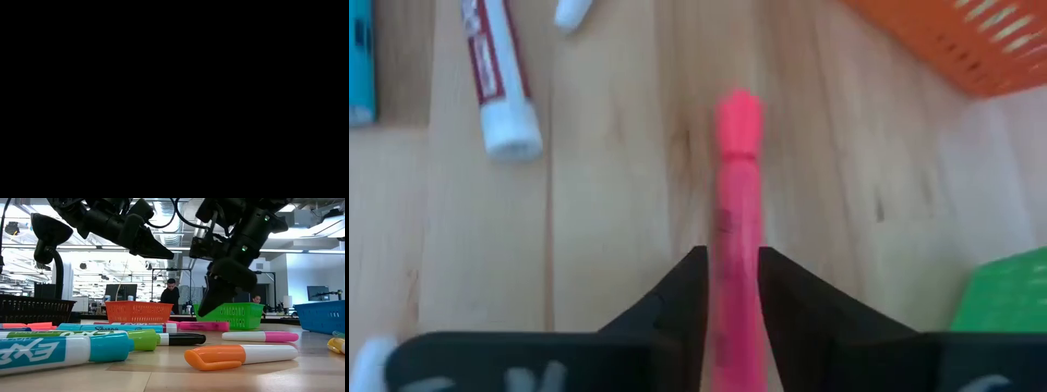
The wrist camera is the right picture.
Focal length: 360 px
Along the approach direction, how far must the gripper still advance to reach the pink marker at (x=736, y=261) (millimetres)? 17 millimetres
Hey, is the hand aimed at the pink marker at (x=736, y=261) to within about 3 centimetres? yes
